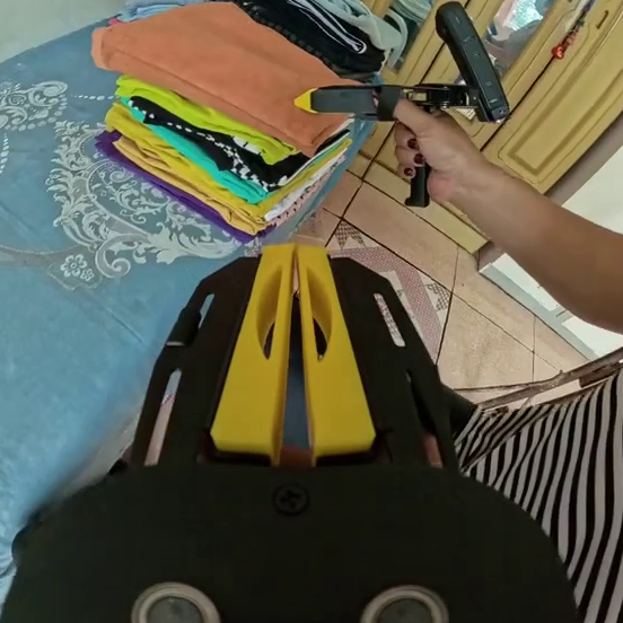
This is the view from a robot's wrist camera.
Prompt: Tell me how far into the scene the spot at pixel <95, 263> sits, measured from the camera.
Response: About 47.5 centimeters

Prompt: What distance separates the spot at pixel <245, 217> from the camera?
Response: About 56.8 centimeters

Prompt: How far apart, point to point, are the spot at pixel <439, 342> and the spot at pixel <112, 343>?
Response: About 147.1 centimeters

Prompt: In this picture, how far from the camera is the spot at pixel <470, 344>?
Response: About 162.3 centimeters

